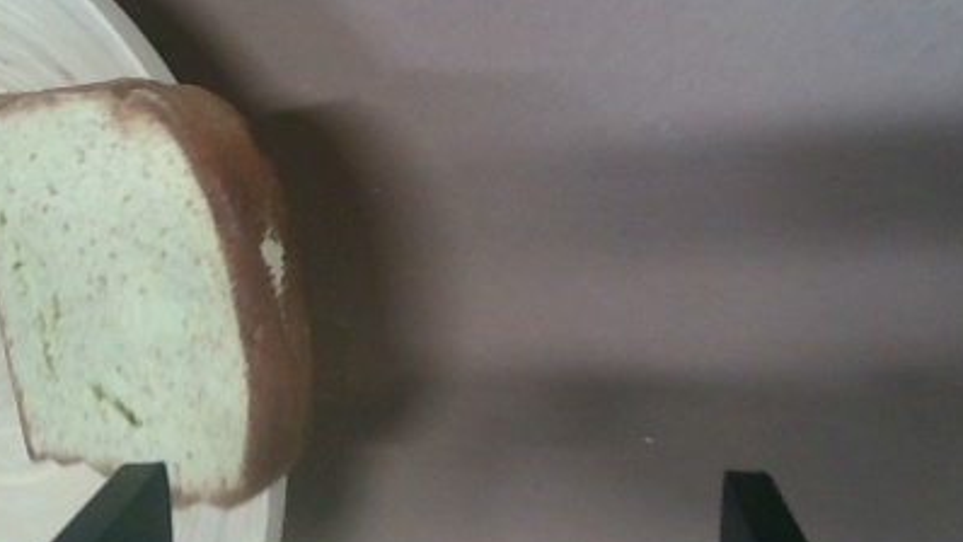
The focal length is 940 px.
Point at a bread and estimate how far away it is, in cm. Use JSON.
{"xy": [136, 296], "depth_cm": 23.6}
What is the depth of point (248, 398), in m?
0.215
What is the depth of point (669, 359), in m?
0.240
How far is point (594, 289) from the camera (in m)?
0.246
